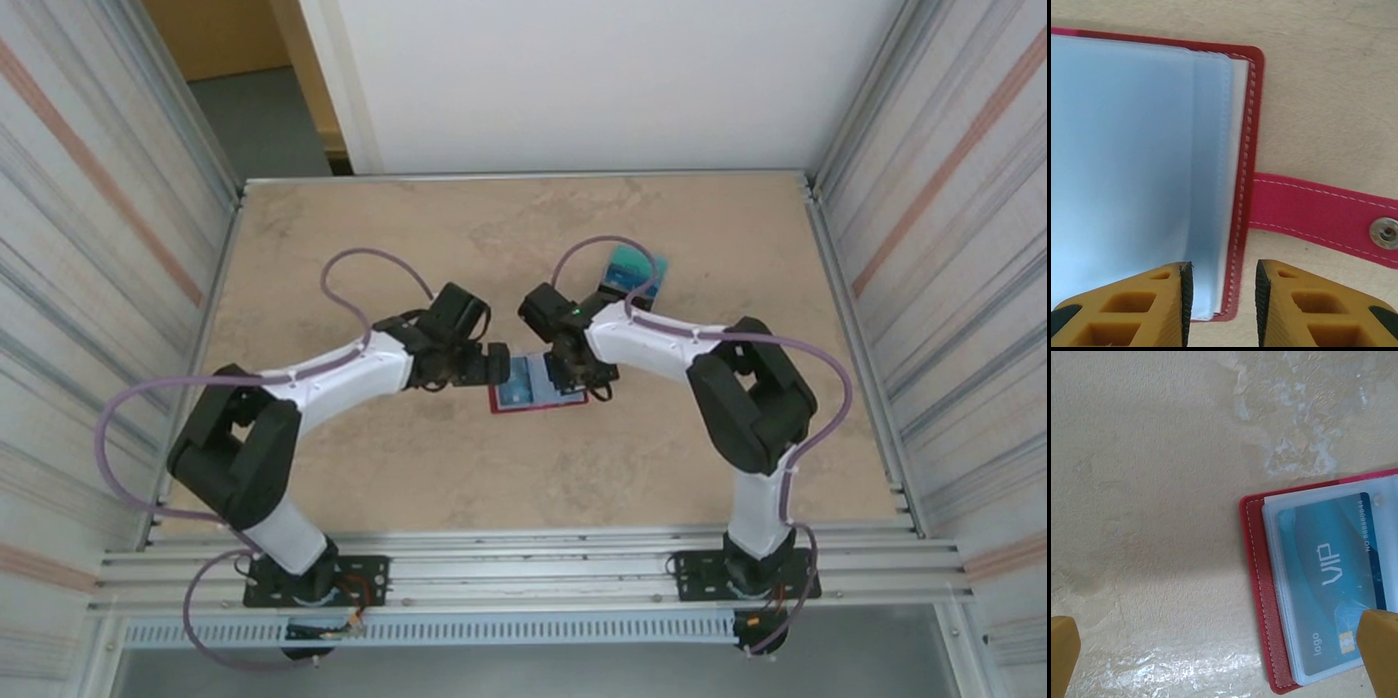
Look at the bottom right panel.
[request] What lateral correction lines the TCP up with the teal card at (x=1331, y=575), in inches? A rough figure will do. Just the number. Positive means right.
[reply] 2
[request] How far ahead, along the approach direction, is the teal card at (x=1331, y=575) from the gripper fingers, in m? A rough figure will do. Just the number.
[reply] 0.05
